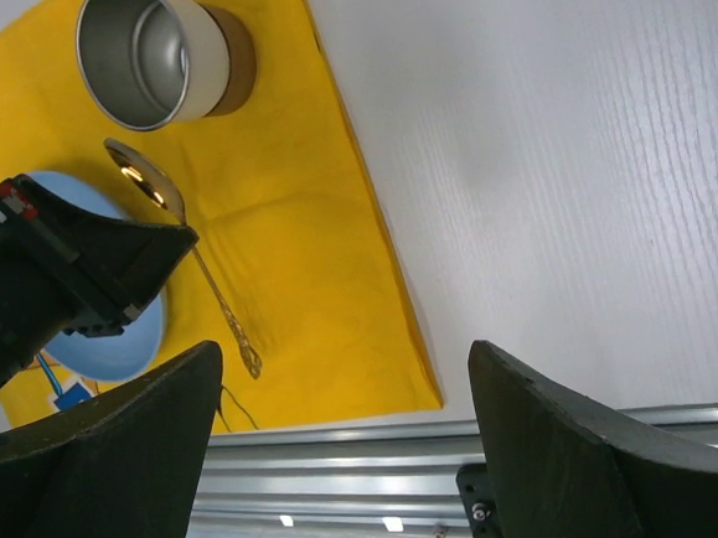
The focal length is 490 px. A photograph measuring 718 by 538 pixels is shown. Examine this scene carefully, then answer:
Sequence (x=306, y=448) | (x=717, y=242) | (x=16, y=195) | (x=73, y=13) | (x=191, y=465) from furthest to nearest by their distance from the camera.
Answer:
(x=306, y=448), (x=73, y=13), (x=717, y=242), (x=16, y=195), (x=191, y=465)

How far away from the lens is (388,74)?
0.30 meters

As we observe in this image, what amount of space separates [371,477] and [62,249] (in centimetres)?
30.0

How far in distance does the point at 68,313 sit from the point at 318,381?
0.20 metres

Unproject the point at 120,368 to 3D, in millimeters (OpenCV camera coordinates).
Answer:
(-225, 94, 452)

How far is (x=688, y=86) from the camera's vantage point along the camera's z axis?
0.821ft

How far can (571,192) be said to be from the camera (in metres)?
0.29

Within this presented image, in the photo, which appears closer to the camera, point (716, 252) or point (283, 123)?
point (716, 252)

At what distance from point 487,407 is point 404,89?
0.23 m

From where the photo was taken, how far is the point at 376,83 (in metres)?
0.30

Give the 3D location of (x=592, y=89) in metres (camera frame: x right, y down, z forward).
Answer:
(0.127, -0.098, 0.266)

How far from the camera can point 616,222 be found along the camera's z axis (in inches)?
11.13

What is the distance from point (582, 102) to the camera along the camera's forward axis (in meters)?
0.27

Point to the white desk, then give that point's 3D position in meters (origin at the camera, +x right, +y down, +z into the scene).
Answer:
[554, 165], at (0.115, -0.060, 0.285)

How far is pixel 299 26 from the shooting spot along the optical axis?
12.06 inches

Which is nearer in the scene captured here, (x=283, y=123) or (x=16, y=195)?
(x=16, y=195)

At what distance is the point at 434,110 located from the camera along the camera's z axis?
29.8 centimetres

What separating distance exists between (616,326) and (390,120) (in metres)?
0.19
